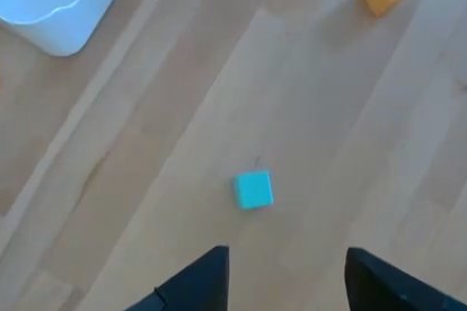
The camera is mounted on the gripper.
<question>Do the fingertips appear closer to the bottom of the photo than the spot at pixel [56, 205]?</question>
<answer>yes</answer>
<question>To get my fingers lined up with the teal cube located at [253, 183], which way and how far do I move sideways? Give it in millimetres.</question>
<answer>11 millimetres to the left</answer>
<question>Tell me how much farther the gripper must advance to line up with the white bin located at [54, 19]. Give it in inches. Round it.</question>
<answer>around 8 inches</answer>
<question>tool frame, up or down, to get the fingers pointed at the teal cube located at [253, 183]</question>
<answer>down</answer>
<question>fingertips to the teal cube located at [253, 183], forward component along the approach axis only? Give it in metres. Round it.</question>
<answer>around 0.22 metres</answer>
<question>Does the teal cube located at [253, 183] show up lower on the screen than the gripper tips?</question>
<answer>no</answer>
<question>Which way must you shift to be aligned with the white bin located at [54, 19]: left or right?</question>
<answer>left</answer>
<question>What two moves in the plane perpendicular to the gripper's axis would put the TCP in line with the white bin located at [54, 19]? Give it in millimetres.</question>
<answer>155 millimetres to the left, then 91 millimetres up</answer>
